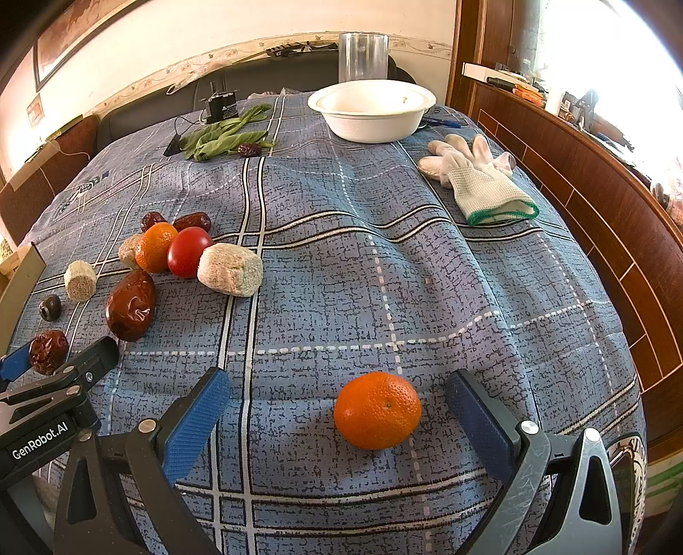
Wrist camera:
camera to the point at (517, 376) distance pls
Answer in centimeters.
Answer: The depth of the point at (517, 376) is 9.2 centimeters.
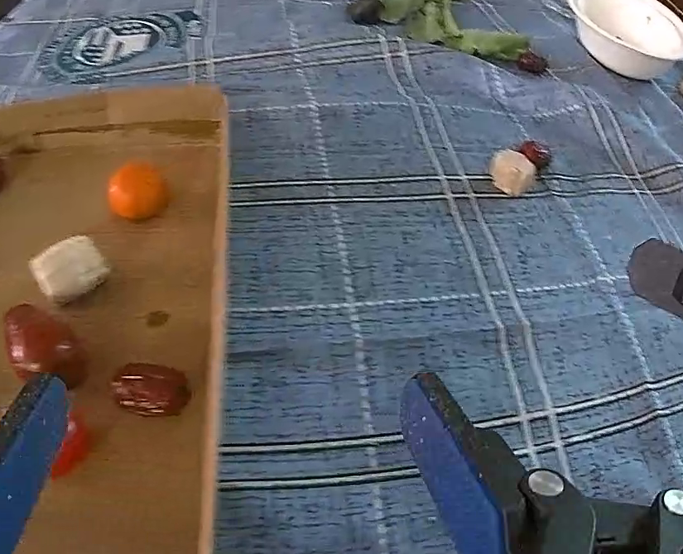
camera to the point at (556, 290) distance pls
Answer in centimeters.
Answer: The depth of the point at (556, 290) is 26.2 centimeters.
